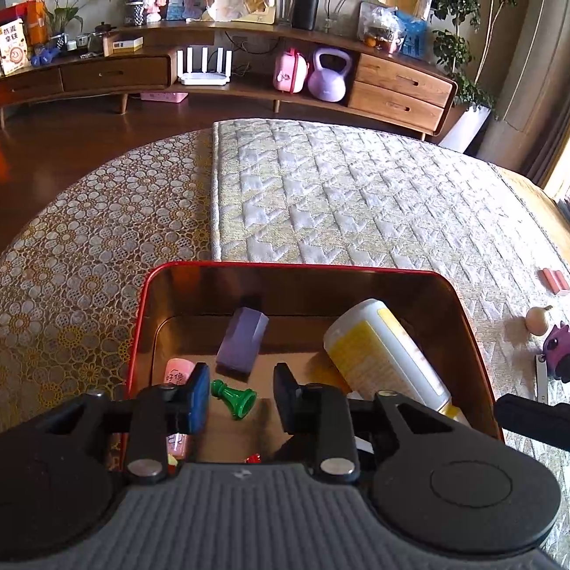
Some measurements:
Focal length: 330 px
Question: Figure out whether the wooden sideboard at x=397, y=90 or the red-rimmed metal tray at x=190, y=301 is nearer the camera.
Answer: red-rimmed metal tray

